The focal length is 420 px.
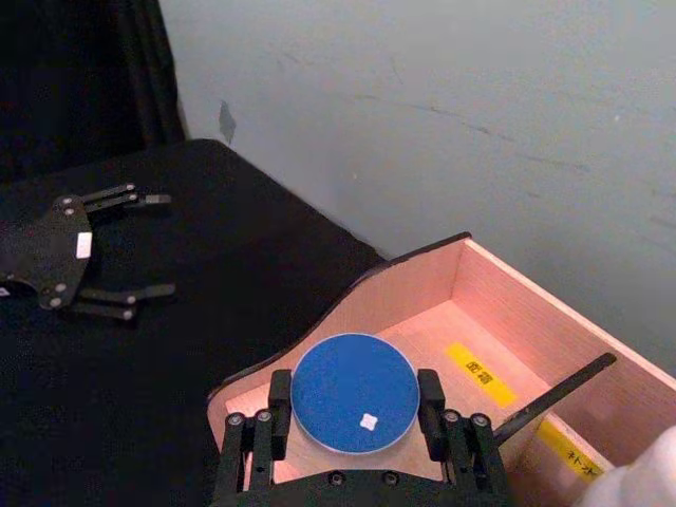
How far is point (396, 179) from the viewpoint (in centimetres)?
42.4

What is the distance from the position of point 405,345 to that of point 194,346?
20.7 cm

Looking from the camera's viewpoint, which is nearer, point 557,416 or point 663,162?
point 557,416

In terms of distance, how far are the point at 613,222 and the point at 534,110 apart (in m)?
0.091

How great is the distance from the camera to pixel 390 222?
45.9cm

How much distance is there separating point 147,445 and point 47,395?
0.107 meters

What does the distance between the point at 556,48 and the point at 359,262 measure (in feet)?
0.933

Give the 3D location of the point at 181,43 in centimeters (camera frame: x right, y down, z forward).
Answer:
(-27.9, -38.0, 74.7)

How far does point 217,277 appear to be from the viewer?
460 mm

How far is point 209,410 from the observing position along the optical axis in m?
0.236

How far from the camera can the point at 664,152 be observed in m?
0.232

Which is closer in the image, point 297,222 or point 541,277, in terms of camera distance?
point 541,277

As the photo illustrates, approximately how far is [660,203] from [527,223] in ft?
0.292

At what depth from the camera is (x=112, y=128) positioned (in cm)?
80.0

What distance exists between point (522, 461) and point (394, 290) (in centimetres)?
11.5

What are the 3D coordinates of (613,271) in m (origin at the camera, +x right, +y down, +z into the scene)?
(0.190, 0.013, 0.281)

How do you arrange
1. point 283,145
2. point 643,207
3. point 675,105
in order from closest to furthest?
point 675,105
point 643,207
point 283,145

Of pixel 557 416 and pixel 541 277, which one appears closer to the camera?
pixel 557 416

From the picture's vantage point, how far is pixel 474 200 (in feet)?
1.161

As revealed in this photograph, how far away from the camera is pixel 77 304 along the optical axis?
25.5 cm

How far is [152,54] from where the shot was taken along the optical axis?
77.3 cm

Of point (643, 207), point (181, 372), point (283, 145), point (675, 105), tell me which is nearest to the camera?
point (675, 105)

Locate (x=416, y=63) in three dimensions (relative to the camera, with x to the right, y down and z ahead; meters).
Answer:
(0.068, -0.160, 0.348)
